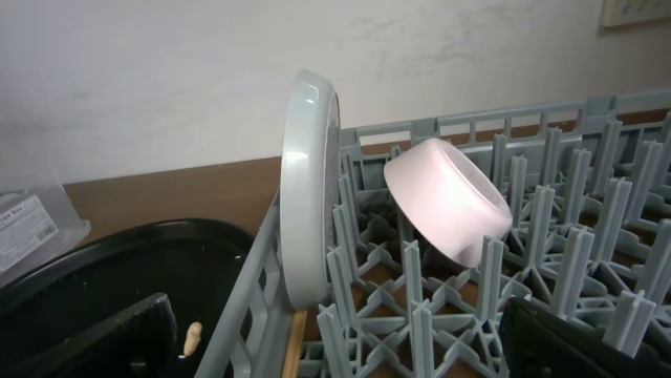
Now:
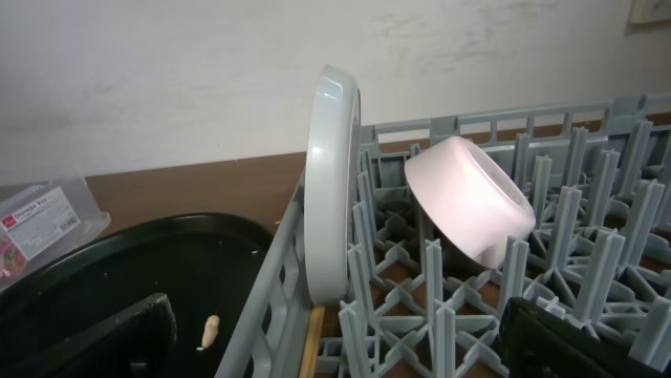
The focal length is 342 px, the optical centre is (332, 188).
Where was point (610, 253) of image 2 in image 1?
[581, 250]
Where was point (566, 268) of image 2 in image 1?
[543, 265]
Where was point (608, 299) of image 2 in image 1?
[581, 295]
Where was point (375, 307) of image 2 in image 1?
[357, 309]
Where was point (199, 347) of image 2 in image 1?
[181, 354]
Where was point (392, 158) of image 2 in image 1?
[374, 160]
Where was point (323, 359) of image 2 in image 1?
[305, 363]
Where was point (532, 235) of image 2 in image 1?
[510, 234]
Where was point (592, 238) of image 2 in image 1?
[566, 236]
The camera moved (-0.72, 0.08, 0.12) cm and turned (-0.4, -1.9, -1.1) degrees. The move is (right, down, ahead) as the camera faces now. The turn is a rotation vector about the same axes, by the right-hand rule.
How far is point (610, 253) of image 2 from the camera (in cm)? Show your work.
In image 1: (581, 250)
Lens distortion: small
Corrected for the turn = (581, 250) rotated by (0.4, 1.9, 1.1) degrees = (597, 254)
Shift in x = 597 - 610 = -13 px
Pixels from centre = 597 - 332 = 265 px
Depth = (focal length × move right - pixels from centre × move ahead) / shift = (342 × (-0.72) - 265 × 0.12) / (-13) = (-246.24 - 31.8) / (-13) = -278.04 / (-13) = 21.4 cm
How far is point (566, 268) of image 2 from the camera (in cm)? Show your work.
In image 1: (543, 265)
Lens distortion: small
Corrected for the turn = (543, 265) rotated by (0.4, 1.9, 1.1) degrees = (557, 268)
Shift in x = 557 - 566 = -9 px, too small to triangulate
Depth ≈ 28.5 cm
